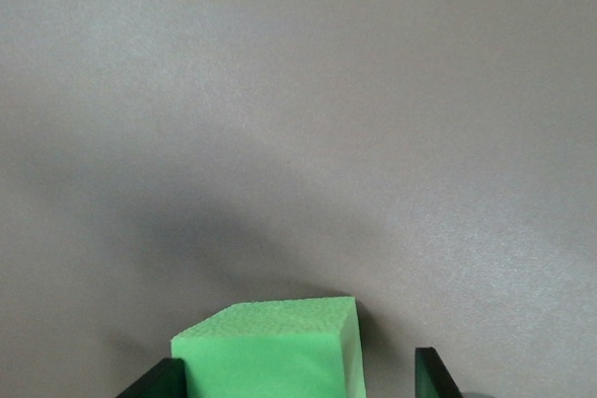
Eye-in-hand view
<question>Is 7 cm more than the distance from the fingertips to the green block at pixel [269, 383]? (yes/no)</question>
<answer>yes</answer>
